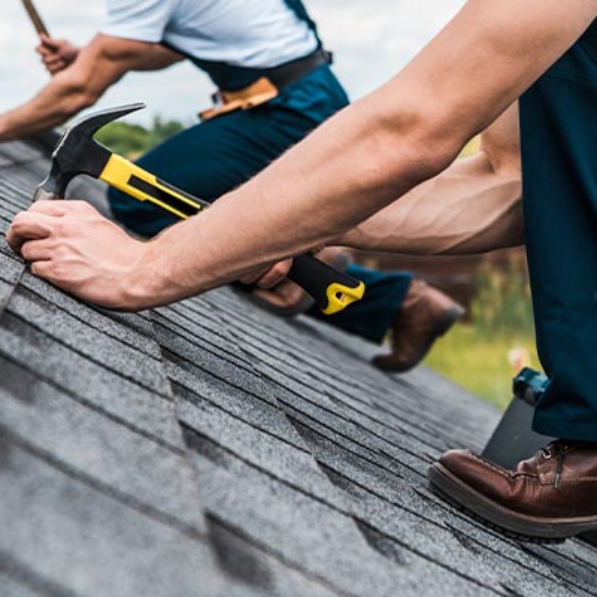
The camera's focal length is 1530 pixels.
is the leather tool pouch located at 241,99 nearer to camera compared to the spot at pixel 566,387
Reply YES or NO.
NO.

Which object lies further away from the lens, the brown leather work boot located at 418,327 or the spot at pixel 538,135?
The brown leather work boot located at 418,327.

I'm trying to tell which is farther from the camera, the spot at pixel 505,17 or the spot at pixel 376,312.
The spot at pixel 376,312.

